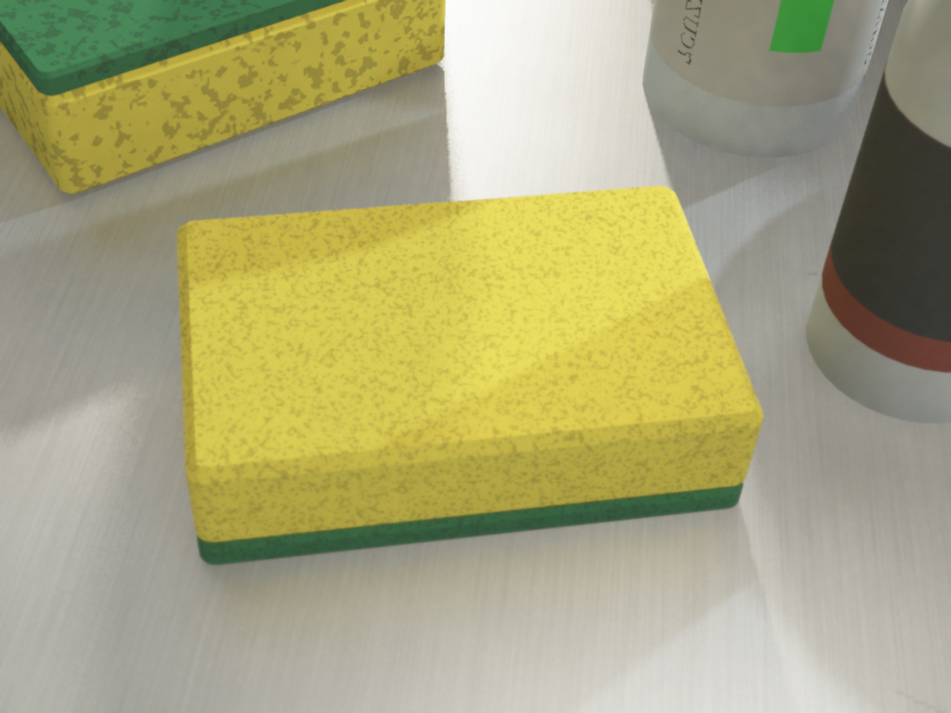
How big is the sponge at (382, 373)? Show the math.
True size ≈ 9.8 cm
Edge pixels: (183, 395), (730, 335)
Apparent size = √((730 − 183)² + (395 − 335)²) = 550 px
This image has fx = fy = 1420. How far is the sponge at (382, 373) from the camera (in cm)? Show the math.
Distance = focal length × true size / apparent size = 1420 × 9.8 / 550 = 25.3 cm
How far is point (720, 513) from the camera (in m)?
0.264
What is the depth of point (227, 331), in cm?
25.4
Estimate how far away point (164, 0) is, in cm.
31.1
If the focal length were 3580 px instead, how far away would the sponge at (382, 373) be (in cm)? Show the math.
Distance = focal length × true size / apparent size = 3580 × 9.8 / 550 = 63.8 cm
